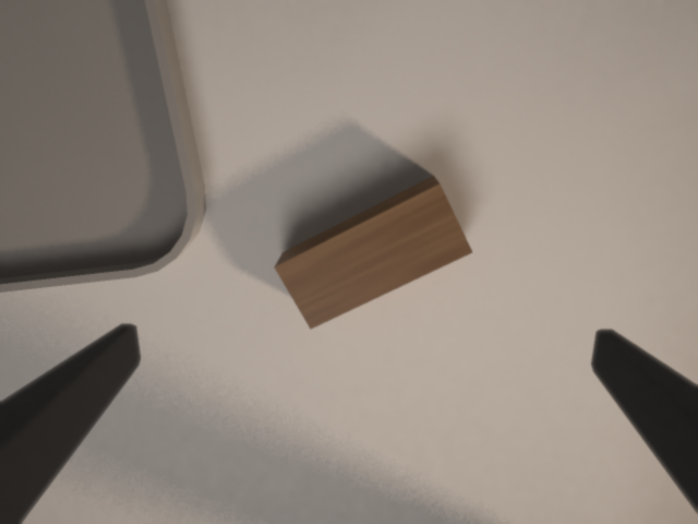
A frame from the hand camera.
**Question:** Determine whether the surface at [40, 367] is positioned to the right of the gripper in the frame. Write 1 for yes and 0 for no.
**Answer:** 0

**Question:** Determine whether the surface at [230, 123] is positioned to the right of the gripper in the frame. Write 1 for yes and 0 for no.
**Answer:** 0

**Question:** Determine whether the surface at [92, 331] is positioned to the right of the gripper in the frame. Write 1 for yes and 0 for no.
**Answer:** 0

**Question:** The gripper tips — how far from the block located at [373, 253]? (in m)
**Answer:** I'd put it at 0.078 m.

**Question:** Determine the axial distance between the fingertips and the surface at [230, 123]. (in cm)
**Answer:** About 9.9 cm, forward only.

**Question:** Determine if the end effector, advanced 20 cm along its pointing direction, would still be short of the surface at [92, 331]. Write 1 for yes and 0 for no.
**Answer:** 0

